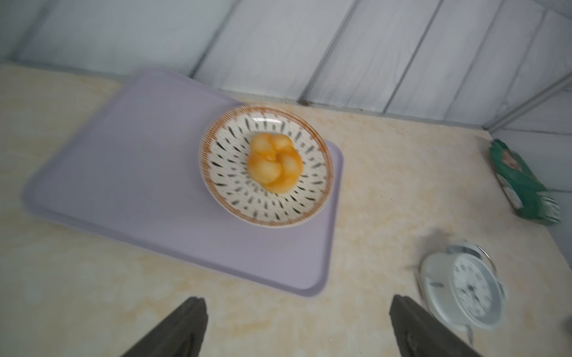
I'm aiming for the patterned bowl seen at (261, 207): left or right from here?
left
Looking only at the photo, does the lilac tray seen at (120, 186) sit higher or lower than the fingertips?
higher
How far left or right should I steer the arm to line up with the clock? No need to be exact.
0.27 metres right
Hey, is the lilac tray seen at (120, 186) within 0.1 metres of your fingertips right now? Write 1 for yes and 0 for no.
0
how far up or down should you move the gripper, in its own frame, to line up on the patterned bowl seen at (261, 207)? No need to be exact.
0.07 metres down
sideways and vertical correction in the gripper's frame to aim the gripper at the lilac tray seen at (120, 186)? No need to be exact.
0.22 metres left / 0.03 metres down
